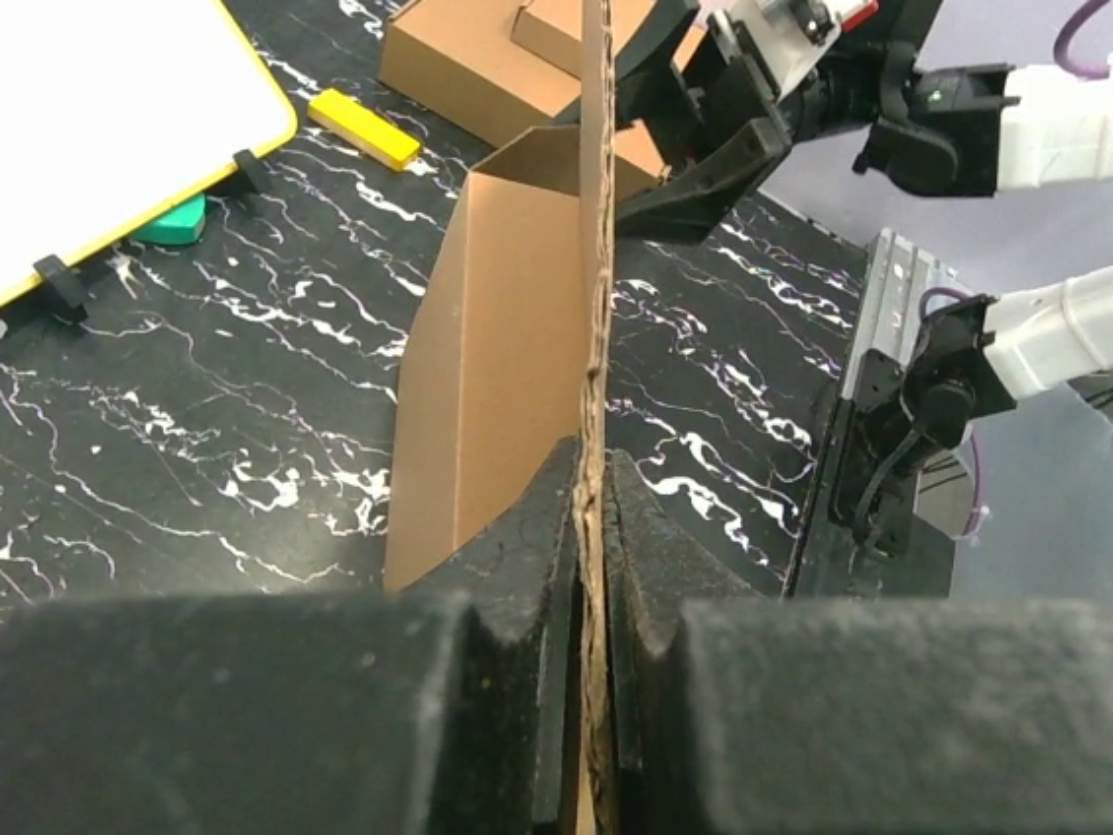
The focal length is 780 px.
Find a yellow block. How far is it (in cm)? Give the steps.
Location: (335, 111)
Opposite edges: (315, 98), (412, 158)
Size in the image = sqrt((412 - 315)**2 + (158 - 98)**2) = 114 px
Physical size ~ 9.1 cm
Depth = focal length * physical size / size in the image = 780 * 9.1 / 114 = 62.3 cm
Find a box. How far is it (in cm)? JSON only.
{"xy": [550, 18], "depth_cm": 66.0}
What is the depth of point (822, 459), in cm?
62.7
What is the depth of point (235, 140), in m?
0.534
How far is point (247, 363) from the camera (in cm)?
48.4
